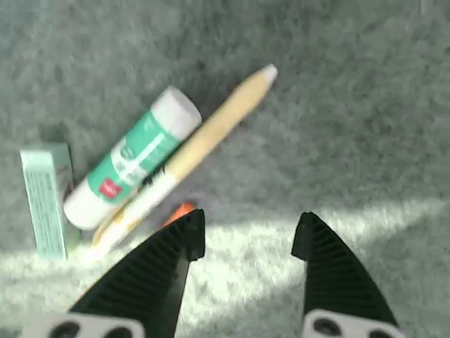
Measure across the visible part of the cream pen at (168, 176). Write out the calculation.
Real span ≈ 13.3 cm
Edges: (95, 251), (275, 67)
Span in pixels = √((275 − 95)² + (251 − 67)²) = 257 px
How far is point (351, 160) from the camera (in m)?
0.16
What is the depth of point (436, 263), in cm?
17.5
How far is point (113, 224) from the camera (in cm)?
16.6
